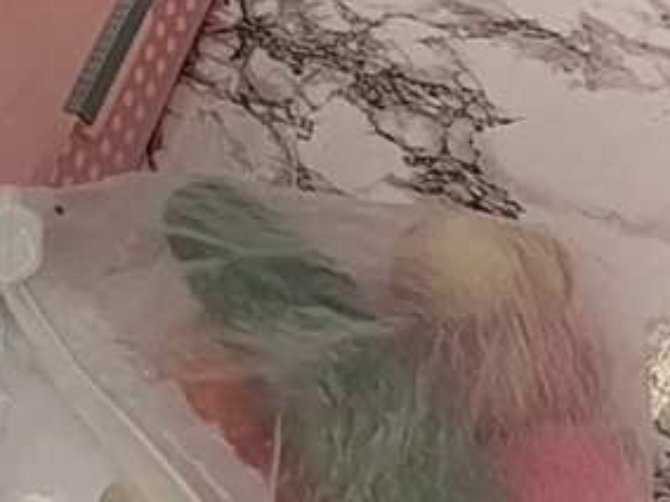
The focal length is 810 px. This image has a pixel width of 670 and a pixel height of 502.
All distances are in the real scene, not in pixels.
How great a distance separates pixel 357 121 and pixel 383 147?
22 millimetres

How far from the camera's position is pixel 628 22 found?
1.294 feet

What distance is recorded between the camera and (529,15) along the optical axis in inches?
16.19

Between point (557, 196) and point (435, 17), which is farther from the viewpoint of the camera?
point (435, 17)

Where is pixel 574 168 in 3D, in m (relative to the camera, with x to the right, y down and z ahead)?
(0.115, -0.038, 0.378)

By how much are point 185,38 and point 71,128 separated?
117 mm

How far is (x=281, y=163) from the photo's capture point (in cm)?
42.2

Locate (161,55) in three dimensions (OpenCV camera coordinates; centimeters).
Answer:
(-9.5, -10.8, 43.3)

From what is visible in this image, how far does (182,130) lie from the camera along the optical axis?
1.464ft

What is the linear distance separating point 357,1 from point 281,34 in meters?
0.047

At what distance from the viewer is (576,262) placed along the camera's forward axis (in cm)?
36.2

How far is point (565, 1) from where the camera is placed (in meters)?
0.408

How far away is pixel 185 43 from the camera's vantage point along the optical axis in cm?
45.3

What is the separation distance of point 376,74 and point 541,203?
115 millimetres

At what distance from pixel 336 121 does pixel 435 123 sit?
0.053 meters

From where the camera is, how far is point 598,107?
1.261 ft

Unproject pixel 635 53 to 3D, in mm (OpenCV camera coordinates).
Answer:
(155, -97, 388)

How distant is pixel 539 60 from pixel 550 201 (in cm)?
7.8

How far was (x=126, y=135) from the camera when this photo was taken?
1.379ft
